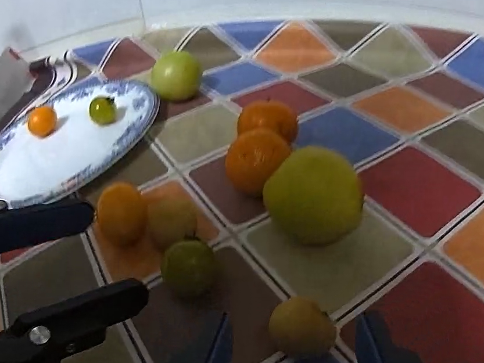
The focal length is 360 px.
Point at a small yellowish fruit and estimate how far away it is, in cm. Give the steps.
Location: (302, 326)
Endpoints: (277, 306), (325, 355)
Span in the image = sqrt((325 - 277)**2 + (355 - 306)**2) = 69 px
True span ~ 2.9 cm
Depth = focal length * true span / span in the image = 360 * 2.9 / 69 = 15.1 cm
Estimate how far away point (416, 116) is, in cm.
28.4
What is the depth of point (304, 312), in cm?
14.2
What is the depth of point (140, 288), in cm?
12.7
